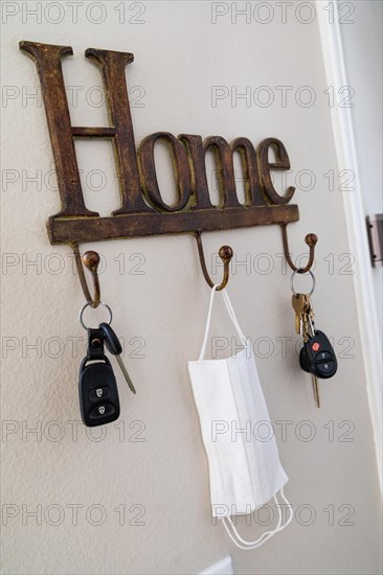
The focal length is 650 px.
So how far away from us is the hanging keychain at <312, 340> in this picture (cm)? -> Looks like 77.1 centimeters.
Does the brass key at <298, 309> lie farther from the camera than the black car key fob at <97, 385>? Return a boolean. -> true
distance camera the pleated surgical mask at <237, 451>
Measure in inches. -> It's roughly 27.5 inches from the lens.
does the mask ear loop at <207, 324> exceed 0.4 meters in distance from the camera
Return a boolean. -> true
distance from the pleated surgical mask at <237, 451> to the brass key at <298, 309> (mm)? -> 190 millimeters or so.
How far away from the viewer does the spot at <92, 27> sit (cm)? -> Depth: 70.0 centimeters.
